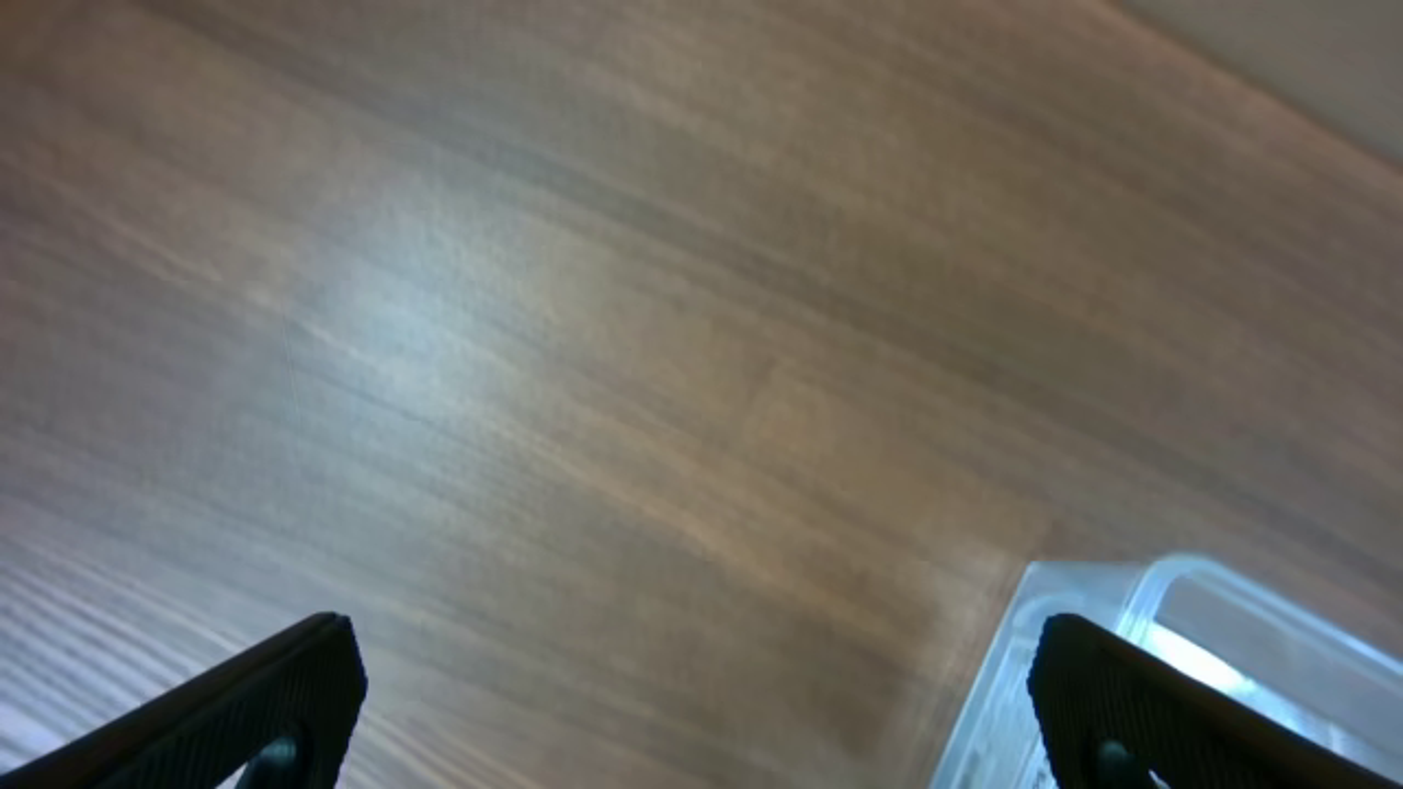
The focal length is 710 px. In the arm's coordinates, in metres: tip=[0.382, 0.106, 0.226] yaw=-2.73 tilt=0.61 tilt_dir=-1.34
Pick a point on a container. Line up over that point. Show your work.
Container: pixel (1322, 691)
Going straight down, the gripper lands at: (637, 540)
Error right in the image ~ 0.357 m
Error up in the image ~ -0.078 m
Image right, in the arm's axes = (cos(yaw), sin(yaw)) = (cos(-2.73), sin(-2.73)) = (-0.916, -0.400)
Image up, in the arm's axes = (-sin(yaw), cos(yaw)) = (0.400, -0.916)
Move = error right * image right + error up * image up = 0.357 * (-0.916, -0.400) + (-0.078) * (0.400, -0.916) = (-0.358, -0.071) m
Goal = tip + move = (0.382, 0.106) + (-0.358, -0.071) = (0.024, 0.035) m
Distance to move = sqrt((-0.358)**2 + (-0.071)**2) = 0.365 m
Already lined up (within 0.02 m)? 0.365 >= 0.02, so no
